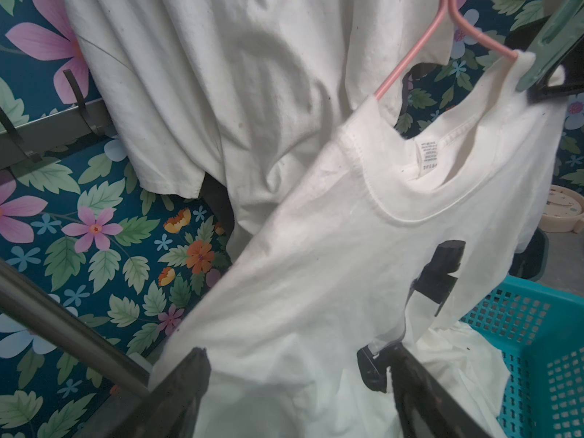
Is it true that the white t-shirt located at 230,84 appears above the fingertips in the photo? Yes.
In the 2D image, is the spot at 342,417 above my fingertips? No.
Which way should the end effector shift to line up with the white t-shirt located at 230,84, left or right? Left.
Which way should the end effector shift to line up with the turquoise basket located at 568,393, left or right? Right.
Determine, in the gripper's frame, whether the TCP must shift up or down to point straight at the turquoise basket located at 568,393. Down.
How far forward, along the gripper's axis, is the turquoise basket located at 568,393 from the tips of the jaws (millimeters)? About 114 millimeters.
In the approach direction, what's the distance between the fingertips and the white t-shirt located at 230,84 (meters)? About 0.270 meters.
